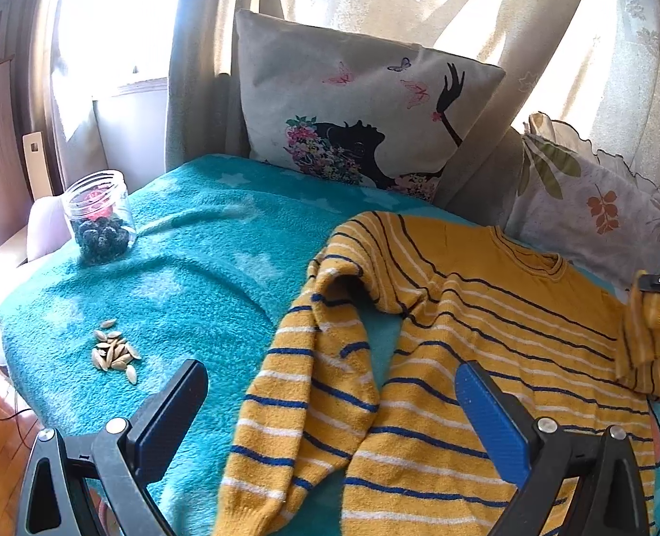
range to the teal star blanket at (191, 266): 277 mm
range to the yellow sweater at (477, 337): 243 mm
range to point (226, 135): 535 mm
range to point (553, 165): 331 mm
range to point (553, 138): 316 mm
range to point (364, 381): 186 mm
